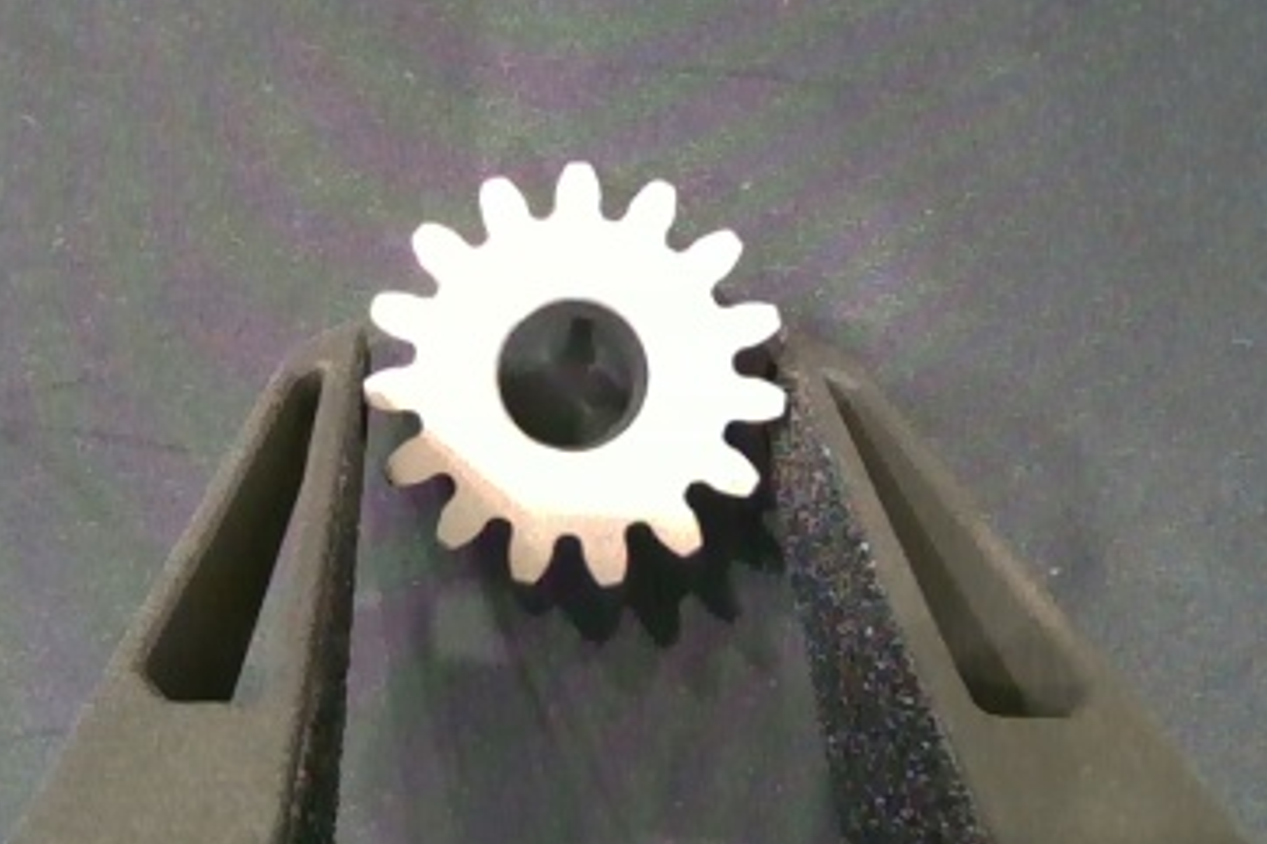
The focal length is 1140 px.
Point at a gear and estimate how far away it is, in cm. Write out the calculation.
Location: (582, 278)
Edge pixels: (568, 532), (584, 161)
Size in pixels = √((584 - 568)² + (532 - 161)²) = 371 px
Physical size ≈ 3.7 cm
Depth = focal length · physical size / size in pixels = 1140 · 3.7 / 371 = 11.4 cm
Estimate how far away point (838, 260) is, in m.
0.137
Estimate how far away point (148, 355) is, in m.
0.140
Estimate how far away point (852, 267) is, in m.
0.137
